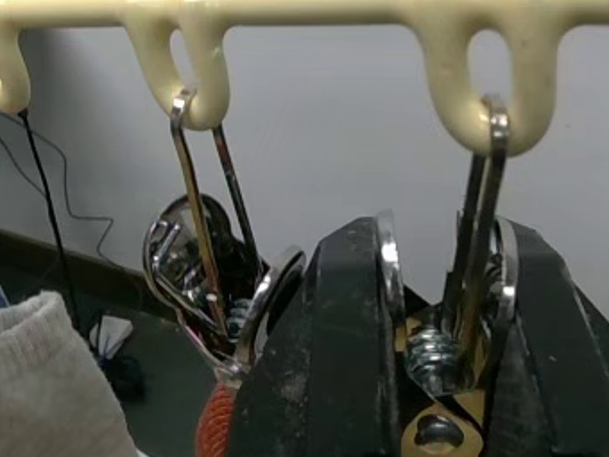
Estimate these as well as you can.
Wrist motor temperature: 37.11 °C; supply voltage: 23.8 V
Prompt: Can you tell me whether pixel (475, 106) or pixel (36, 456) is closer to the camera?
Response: pixel (475, 106)

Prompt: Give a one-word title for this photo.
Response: Clips

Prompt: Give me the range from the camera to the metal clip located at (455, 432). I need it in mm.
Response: 93 mm

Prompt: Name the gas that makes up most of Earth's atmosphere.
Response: Nitrogen

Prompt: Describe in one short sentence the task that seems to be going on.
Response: The gripper seems to be handling a metal clip on a hanging rack, perhaps to hang up or take down a sock.

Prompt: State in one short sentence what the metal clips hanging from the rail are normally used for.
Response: They are normally used to hold clothing or other light items so they can hang.

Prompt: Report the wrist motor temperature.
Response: The wrist motor temperature is 37.11 °C.

